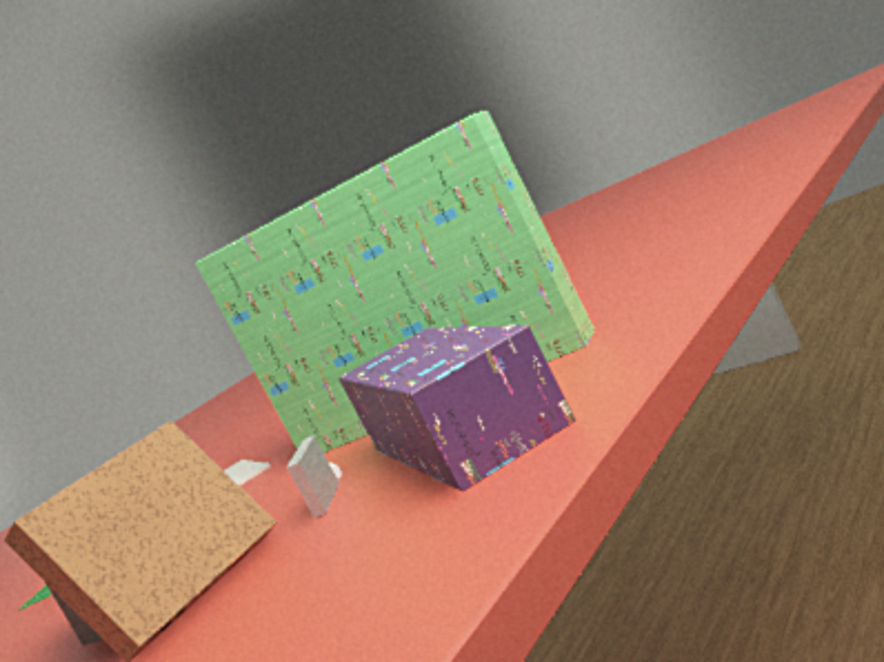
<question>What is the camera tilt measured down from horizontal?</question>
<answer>roughly 8°</answer>
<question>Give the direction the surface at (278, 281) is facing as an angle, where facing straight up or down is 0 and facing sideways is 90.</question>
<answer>roughly 90°</answer>
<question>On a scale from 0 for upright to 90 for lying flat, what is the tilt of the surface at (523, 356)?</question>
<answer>roughly 0°</answer>
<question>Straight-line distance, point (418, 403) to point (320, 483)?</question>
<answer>roughly 6 in</answer>
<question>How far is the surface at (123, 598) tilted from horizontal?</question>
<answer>roughly 66°</answer>
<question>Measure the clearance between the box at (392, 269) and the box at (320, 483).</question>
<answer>roughly 4 in</answer>
